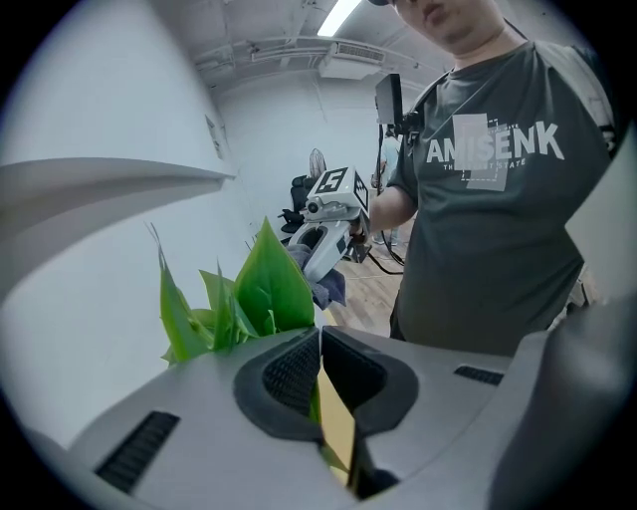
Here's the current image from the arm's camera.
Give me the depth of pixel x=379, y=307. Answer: It's about 1.30 m away.
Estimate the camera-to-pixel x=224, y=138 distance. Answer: Roughly 1.81 m from the viewpoint.
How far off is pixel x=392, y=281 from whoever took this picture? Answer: The depth is 1.51 m.
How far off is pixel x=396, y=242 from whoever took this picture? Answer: Depth: 2.11 m.
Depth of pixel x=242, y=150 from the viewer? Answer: I'd say 2.04 m.
